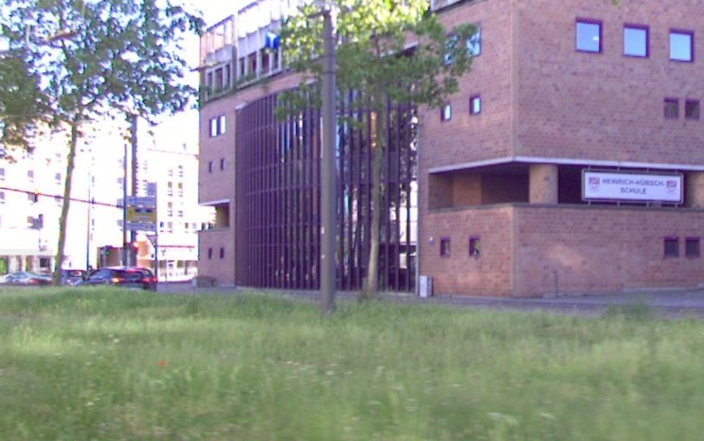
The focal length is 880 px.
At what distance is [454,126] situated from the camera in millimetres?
42928

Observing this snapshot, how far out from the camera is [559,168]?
41210mm

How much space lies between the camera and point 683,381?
9260 mm

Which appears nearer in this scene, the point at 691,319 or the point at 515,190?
the point at 691,319

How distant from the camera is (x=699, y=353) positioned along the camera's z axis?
34.8ft

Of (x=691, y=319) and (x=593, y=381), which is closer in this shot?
(x=593, y=381)

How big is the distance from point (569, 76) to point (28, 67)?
2249cm

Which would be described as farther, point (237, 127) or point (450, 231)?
point (237, 127)

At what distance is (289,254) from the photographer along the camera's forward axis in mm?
52005

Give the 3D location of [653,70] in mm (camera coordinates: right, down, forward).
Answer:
(14492, -7043, 40961)

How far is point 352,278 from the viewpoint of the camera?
48640mm

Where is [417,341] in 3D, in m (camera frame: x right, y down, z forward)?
(1.12, 1.99, 14.79)

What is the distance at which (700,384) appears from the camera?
8643mm

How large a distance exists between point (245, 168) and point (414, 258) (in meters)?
16.9

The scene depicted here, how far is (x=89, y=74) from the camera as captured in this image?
3184 centimetres

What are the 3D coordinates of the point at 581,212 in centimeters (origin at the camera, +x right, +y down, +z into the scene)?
(1062, -40, 3976)

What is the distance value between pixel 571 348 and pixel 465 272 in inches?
1167

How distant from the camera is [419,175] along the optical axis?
45572 millimetres

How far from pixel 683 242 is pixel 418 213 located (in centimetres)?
1339

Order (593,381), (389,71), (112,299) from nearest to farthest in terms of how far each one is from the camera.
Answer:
(593,381)
(389,71)
(112,299)

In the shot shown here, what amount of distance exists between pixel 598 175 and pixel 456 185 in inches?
319

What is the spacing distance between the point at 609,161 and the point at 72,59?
2313cm

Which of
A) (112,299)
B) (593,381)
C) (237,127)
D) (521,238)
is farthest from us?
(237,127)
